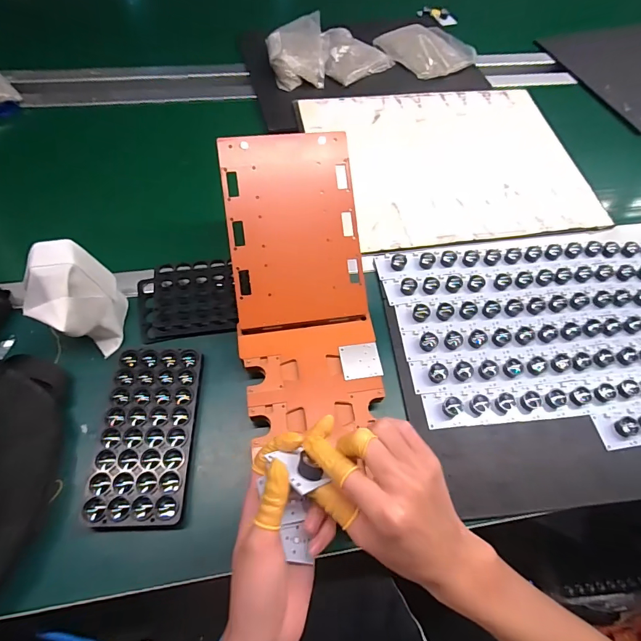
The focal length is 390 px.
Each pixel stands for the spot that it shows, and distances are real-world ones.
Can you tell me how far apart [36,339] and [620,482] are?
0.756 meters

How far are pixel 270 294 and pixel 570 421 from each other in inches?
15.95

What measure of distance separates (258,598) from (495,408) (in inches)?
13.62

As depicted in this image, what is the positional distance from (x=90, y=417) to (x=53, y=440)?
42 millimetres

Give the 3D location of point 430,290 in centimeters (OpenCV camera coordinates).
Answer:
(15.6, -4.2, 55.7)

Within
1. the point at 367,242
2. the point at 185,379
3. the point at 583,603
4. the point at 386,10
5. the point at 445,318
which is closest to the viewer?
the point at 185,379

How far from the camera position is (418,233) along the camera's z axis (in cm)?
61.4

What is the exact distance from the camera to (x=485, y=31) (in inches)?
48.87

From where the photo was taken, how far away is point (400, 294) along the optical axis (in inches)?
21.96

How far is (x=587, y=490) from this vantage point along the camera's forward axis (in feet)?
1.548

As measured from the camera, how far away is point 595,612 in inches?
32.04

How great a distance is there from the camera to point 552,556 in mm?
868

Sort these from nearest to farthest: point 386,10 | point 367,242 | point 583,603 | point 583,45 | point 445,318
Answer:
point 445,318 → point 367,242 → point 583,603 → point 583,45 → point 386,10

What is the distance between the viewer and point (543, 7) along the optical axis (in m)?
1.167

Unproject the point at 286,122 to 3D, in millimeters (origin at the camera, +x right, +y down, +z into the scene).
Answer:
(-64, -369, 730)

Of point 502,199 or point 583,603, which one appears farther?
point 583,603

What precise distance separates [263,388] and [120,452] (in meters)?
0.166

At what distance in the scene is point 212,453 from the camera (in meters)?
0.453

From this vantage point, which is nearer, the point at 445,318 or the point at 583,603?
the point at 445,318

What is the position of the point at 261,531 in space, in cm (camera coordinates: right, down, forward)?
(-4.3, 15.3, 28.5)

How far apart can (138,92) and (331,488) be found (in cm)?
86.0

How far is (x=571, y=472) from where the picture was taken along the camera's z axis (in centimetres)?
47.5

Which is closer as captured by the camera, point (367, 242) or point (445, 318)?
point (445, 318)
